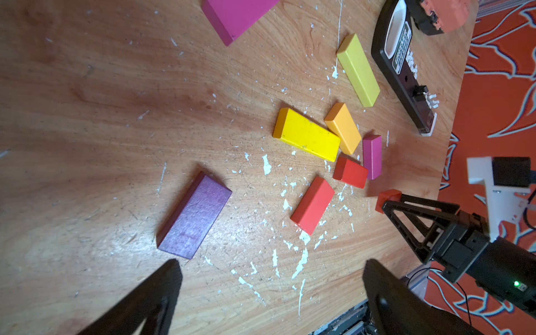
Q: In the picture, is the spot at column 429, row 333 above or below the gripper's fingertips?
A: below
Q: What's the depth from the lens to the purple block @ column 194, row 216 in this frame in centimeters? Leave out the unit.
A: 14.4
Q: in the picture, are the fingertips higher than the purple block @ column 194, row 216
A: no
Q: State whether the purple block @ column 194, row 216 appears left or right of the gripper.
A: left
